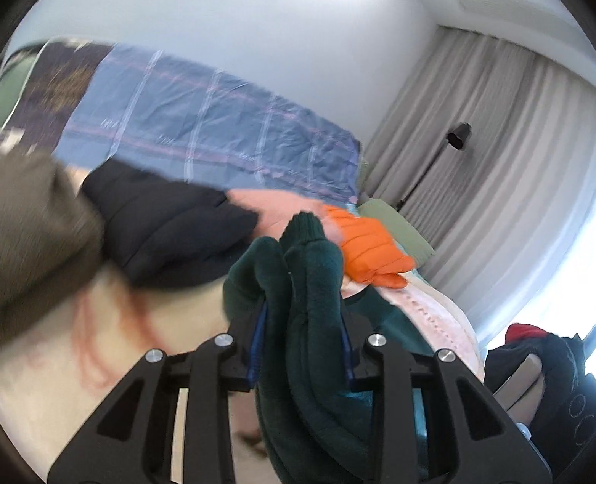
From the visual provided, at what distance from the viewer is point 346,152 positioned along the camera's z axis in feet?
4.38

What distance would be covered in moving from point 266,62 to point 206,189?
40.63 inches

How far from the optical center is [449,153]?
1.17m

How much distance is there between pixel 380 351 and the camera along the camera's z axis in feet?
0.23

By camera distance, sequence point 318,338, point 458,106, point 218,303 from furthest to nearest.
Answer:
1. point 458,106
2. point 218,303
3. point 318,338

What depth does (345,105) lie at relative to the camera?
1.38m

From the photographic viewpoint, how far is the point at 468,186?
3.577ft

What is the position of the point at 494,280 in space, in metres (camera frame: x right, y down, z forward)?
(1.123, 0.228, 0.973)

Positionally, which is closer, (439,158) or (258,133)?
(258,133)

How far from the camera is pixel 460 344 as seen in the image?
50.9 cm

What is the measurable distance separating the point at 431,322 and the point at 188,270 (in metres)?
0.60

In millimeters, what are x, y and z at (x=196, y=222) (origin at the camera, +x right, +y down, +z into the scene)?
(-143, -27, 308)

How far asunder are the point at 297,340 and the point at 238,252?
0.31m

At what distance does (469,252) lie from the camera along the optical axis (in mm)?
1109

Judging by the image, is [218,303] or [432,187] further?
[432,187]

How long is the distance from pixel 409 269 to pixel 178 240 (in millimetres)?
588

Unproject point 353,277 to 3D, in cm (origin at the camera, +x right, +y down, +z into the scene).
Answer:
(12.9, 8.3, 53.4)

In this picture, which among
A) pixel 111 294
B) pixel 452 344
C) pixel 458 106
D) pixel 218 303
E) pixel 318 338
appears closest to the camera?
pixel 318 338

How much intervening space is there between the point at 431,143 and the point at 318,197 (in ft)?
3.01

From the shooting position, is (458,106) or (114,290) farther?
(458,106)

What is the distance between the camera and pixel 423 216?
1.34 meters

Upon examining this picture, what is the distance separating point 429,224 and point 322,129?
34.34 inches

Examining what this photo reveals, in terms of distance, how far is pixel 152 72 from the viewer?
61.9 cm
